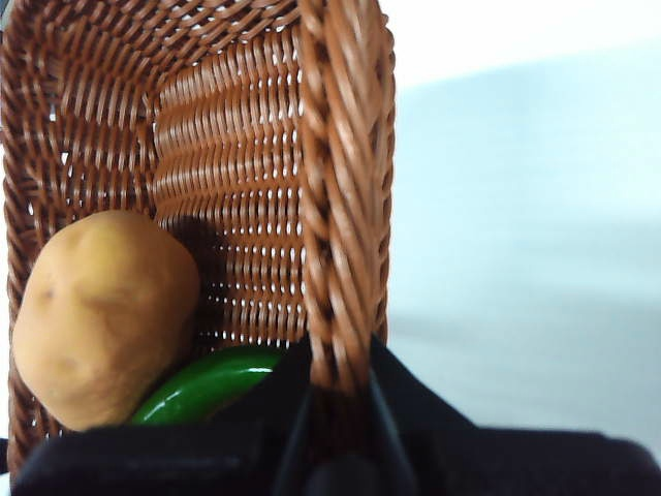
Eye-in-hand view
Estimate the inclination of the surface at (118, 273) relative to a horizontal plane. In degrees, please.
64 degrees
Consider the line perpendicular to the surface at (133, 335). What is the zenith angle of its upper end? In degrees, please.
86 degrees
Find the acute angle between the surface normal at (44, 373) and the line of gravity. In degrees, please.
35 degrees
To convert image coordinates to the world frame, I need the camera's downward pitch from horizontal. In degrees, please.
51 degrees
